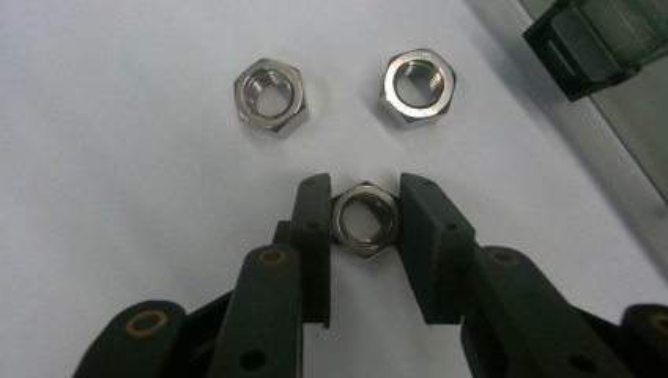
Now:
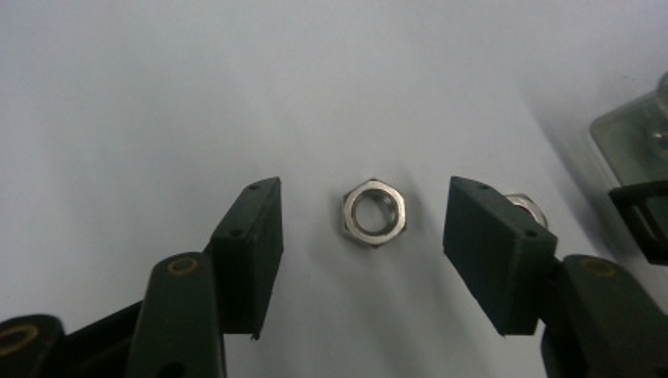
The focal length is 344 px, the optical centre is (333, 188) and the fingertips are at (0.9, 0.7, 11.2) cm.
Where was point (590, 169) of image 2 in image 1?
[505, 17]
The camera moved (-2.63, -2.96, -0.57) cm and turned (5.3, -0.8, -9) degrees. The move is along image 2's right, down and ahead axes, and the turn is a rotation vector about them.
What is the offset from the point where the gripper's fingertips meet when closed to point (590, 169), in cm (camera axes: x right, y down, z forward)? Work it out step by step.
In image 1: (505, 17)
Lens distortion: small
Without the rotation = (505, 17) rotated by (-5.3, 0.8, 9) degrees = (526, 82)
Disparity in y = 82 - 169 = -87 px
Pixels from centre = 82 - 188 = -106 px
Depth = (focal length · move down - pixels from centre · move ahead) / disparity = (344 · (-2.96) - (-106) · (-0.57)) / (-87) = (-1018.24 - 60.42) / (-87) = -1078.66 / (-87) = 12.4 cm
Right of the camera = (x - centre x) · depth / focal length = (590 - 333) · 12.4 / 344 = 9.3 cm
Down from the camera = (y - centre y) · depth / focal length = (169 - 188) · 12.4 / 344 = -0.7 cm
From the fingertips = (right, down, depth) - fingertips = (9.3, -0.7, 12.4) - (0.9, 0.7, 11.2) = (8.4, -1.4, 1.2) cm
Would closing now pinch that exact spot? no
